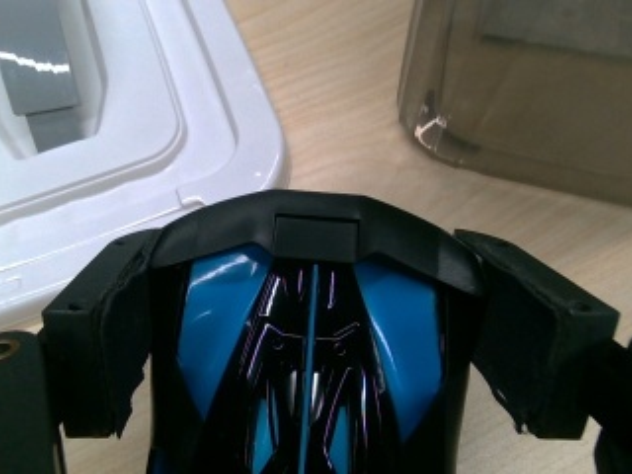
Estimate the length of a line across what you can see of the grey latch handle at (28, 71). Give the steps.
Actual size ≈ 2.4 cm
Edge pixels: (2, 78), (69, 61)
Size in the image = √((69 − 2)² + (78 − 61)²) = 69 px
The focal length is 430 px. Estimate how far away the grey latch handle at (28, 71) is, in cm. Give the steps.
Distance = focal length × actual size / size in the image = 430 × 2.4 / 69 = 15.0 cm
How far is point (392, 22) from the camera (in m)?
0.20
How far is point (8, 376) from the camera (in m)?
0.06
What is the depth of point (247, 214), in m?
0.08
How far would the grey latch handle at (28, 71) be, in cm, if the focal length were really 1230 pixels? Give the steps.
Distance = focal length × actual size / size in the image = 1230 × 2.4 / 69 = 42.8 cm
